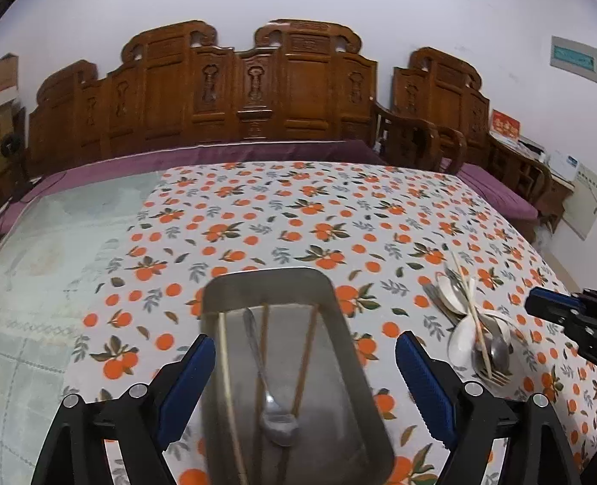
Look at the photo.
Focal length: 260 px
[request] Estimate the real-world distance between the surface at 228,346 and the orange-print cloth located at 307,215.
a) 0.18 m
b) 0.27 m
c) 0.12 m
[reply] b
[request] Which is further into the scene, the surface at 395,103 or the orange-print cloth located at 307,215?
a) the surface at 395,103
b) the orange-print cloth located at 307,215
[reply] a
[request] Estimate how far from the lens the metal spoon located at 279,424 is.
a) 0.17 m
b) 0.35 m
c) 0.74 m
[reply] a
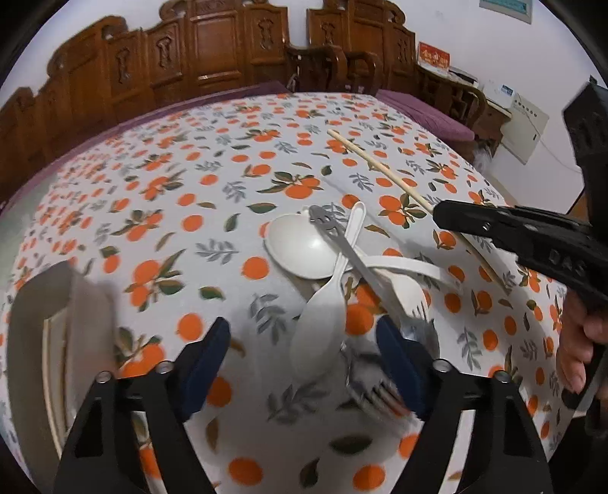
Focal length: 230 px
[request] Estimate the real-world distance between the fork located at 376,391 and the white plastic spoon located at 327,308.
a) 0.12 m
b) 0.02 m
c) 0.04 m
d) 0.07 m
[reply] d
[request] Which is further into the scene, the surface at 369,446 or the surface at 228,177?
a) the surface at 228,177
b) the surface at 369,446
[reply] a
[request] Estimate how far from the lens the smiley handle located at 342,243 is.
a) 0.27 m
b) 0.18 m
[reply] b
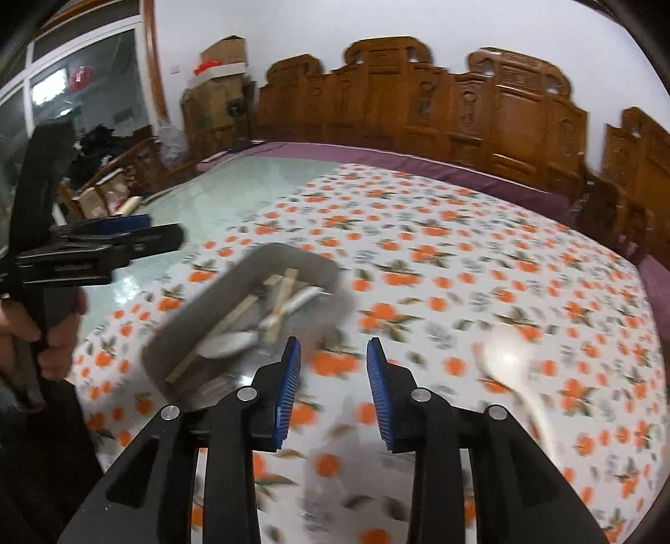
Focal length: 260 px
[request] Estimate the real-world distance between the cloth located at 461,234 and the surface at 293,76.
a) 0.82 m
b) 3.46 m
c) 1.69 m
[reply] c
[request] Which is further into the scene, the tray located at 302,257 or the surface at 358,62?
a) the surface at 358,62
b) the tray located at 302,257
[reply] a
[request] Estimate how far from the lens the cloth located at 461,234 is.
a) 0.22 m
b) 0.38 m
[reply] b
